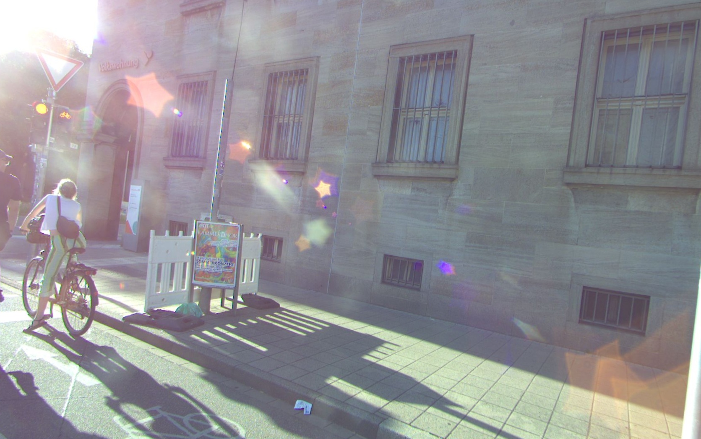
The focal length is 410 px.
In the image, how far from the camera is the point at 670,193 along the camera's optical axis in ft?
17.9

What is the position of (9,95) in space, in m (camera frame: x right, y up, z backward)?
(-28.31, 9.87, -35.89)

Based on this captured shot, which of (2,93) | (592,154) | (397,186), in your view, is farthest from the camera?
(2,93)

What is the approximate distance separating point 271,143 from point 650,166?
284 inches

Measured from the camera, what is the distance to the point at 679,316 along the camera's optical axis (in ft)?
17.2

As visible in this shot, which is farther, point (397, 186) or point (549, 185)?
point (397, 186)

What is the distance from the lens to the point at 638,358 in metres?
5.42

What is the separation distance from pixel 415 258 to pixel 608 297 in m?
3.03

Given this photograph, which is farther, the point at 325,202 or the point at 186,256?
the point at 325,202

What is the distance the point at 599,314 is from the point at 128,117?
1537 centimetres

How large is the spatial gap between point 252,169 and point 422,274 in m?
4.70

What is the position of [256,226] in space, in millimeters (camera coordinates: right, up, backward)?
(-2169, -162, -9631)

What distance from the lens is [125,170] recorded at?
49.5ft

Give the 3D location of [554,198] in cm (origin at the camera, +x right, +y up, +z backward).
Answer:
(312, 31, -622)

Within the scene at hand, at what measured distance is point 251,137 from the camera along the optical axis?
32.6ft

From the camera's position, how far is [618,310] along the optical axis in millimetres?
5754

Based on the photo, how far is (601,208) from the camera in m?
5.85

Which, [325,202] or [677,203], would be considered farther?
[325,202]

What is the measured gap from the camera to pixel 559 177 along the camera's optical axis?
622 centimetres

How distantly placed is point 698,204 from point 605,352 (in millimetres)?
2232

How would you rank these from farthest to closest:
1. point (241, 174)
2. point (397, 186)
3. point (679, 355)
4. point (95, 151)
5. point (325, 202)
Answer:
point (95, 151) → point (241, 174) → point (325, 202) → point (397, 186) → point (679, 355)

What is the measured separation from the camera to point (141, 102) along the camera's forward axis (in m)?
12.7

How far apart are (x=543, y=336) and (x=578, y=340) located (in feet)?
1.54
